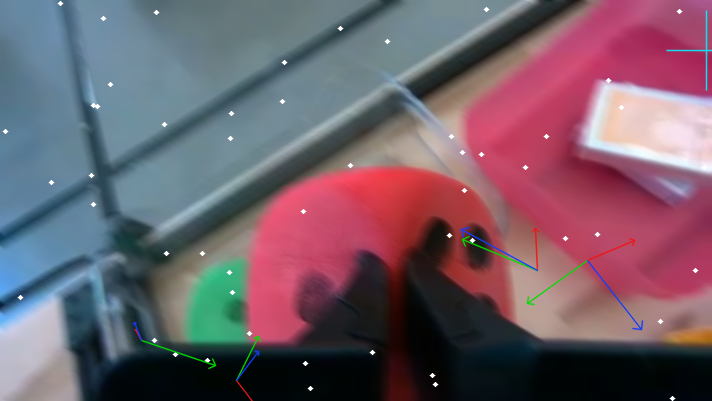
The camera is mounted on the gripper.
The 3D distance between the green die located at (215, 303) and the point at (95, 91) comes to 7.1 ft.
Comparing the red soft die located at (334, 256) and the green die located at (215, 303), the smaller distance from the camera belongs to the red soft die.
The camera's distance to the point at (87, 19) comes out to 7.0 ft.
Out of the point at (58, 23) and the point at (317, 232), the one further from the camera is the point at (58, 23).
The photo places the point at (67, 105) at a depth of 6.1 ft.
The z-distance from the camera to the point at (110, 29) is 6.7 ft.
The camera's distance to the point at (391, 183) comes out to 0.4 ft.
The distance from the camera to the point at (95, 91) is 6.1 ft.
